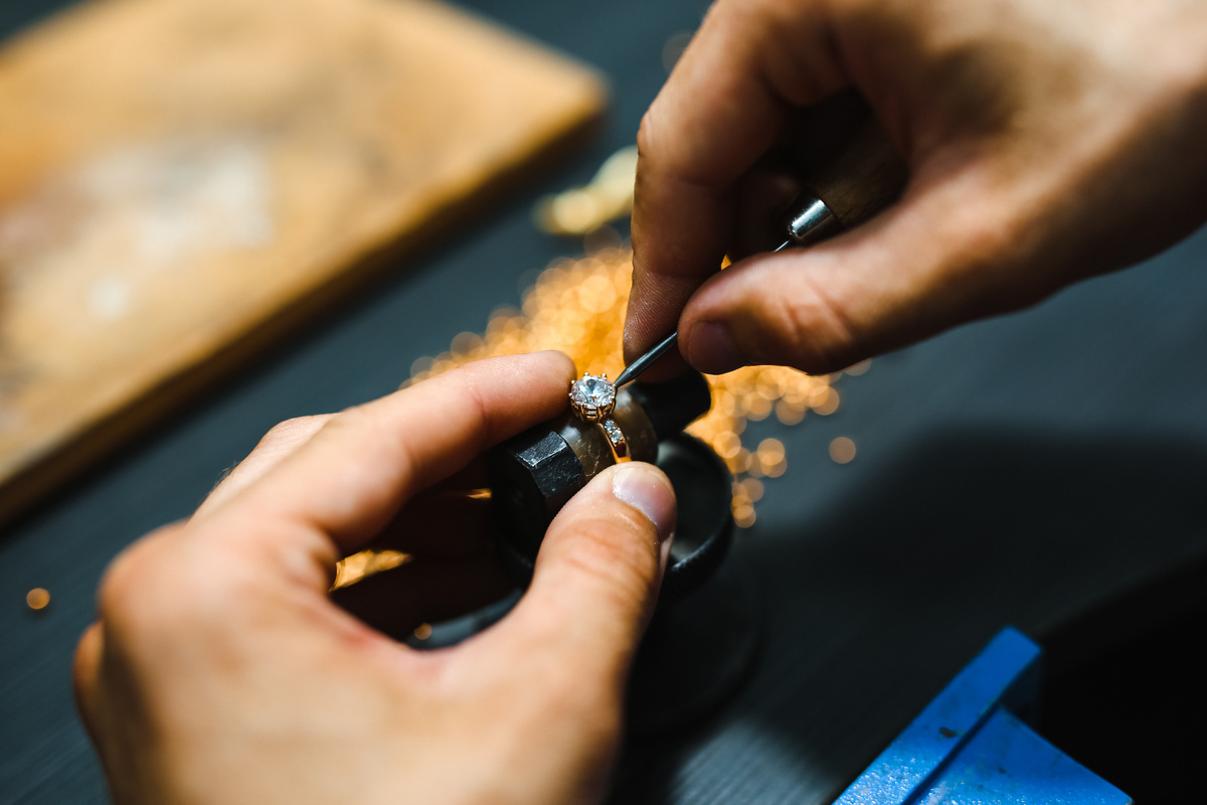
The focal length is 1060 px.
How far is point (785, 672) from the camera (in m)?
0.235
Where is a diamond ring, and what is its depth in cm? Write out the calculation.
Location: (598, 408)
Endpoints: (583, 372), (624, 456)
Span in pixels = √((624 - 583)² + (456 - 372)²) = 93 px
Physical span ≈ 1.8 cm
Depth = focal length · physical span / span in pixels = 1060 · 1.8 / 93 = 20.5 cm
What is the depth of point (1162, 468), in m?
0.258
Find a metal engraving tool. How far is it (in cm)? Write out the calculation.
Location: (826, 207)
Endpoints: (616, 386), (893, 150)
Span in pixels = √((893 - 616)² + (386 - 150)²) = 364 px
Physical span ≈ 6.6 cm
Depth = focal length · physical span / span in pixels = 1060 · 6.6 / 364 = 19.2 cm
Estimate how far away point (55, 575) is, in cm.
26.6
